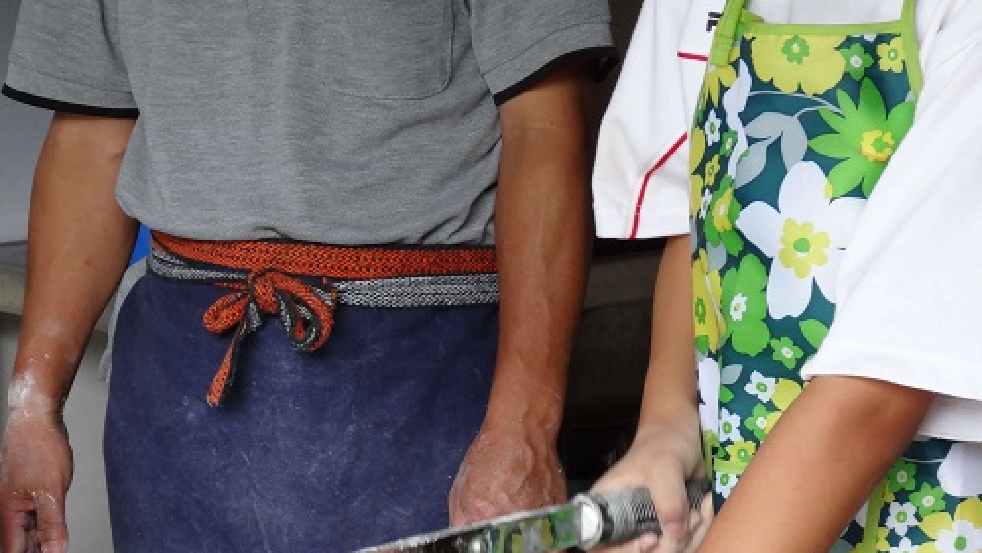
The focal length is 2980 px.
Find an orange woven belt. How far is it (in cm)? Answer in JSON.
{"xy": [313, 284], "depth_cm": 275.6}
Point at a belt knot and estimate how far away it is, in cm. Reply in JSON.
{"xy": [260, 302], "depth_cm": 276.0}
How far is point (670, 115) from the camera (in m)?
2.41
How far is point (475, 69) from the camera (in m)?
2.77
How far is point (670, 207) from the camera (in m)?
2.42
